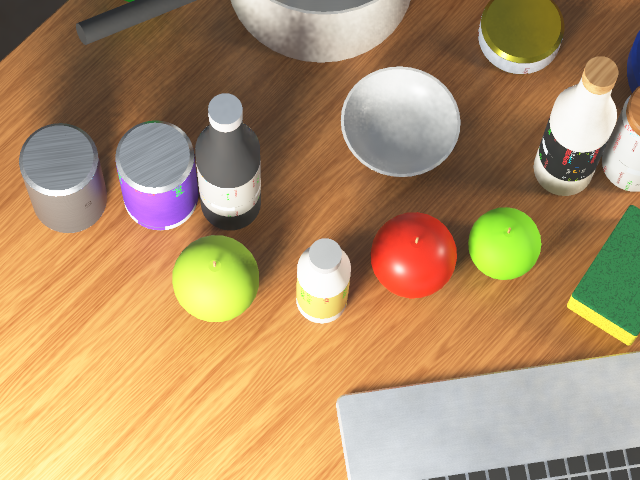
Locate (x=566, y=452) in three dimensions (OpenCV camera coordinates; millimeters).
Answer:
(233, 201, 1761)

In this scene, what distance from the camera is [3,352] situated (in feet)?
5.884

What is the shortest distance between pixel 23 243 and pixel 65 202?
4.02 inches

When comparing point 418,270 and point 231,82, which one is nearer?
point 418,270

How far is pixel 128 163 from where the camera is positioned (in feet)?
5.720

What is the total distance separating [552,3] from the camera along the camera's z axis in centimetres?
189.4

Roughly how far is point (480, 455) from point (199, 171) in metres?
0.376

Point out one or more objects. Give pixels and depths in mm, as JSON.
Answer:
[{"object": "bottle", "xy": [228, 166], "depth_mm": 1697}]

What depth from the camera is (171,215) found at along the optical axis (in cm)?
180.1

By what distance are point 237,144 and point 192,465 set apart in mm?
314

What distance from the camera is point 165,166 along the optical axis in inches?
68.64

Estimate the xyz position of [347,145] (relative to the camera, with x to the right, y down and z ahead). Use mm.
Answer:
(27, -93, 1840)

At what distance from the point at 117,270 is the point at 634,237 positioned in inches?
19.87

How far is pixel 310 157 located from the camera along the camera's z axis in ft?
6.131

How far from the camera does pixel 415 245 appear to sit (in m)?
1.759

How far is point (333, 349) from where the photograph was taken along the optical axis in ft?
5.913

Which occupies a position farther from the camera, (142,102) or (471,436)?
(142,102)
